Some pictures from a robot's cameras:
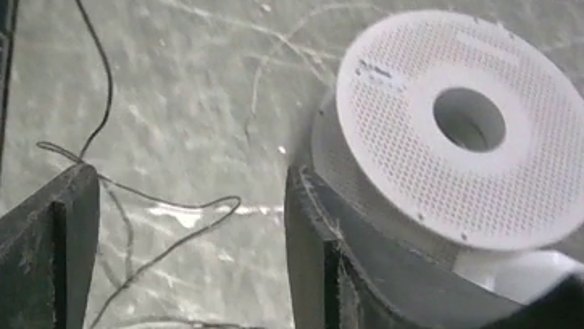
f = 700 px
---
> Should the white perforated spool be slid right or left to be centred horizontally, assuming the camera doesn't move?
left
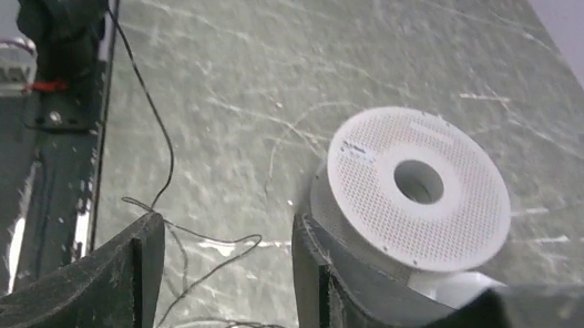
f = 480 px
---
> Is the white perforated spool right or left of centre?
right
